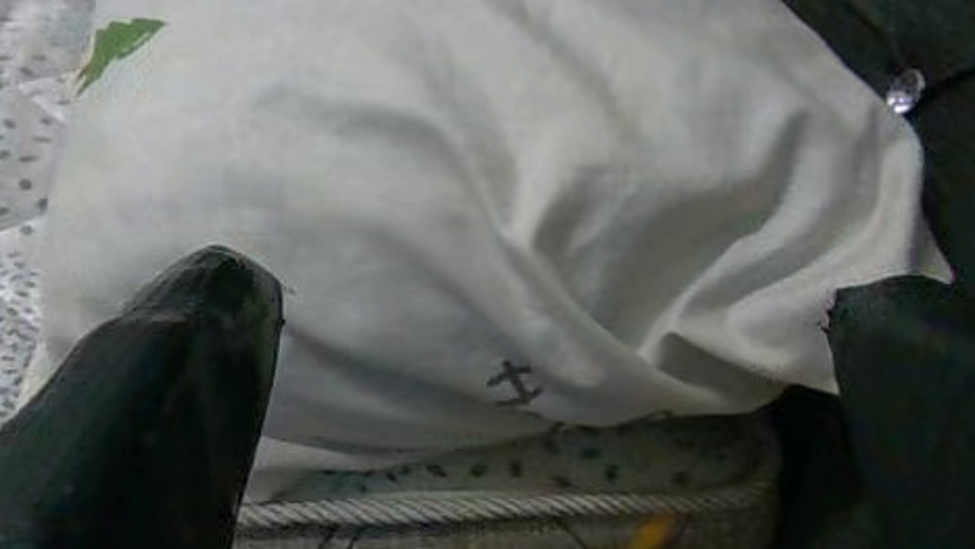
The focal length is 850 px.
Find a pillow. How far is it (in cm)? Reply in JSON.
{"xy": [487, 124], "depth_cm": 28.9}
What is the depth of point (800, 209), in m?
0.30
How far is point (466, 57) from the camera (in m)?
0.30
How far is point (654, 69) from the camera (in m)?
0.30
